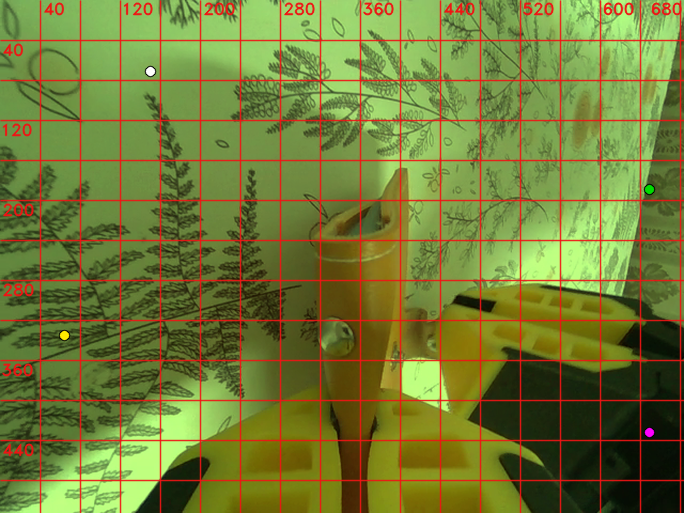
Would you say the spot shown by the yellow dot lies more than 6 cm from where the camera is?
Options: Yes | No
Yes
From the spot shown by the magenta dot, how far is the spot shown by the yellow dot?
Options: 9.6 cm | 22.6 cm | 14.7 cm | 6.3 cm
14.7 cm
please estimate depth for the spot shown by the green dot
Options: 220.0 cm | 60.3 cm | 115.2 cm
60.3 cm
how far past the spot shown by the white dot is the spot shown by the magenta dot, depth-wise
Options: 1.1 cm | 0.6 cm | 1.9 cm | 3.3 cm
3.3 cm
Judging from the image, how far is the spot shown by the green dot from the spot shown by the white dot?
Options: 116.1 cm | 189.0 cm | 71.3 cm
71.3 cm
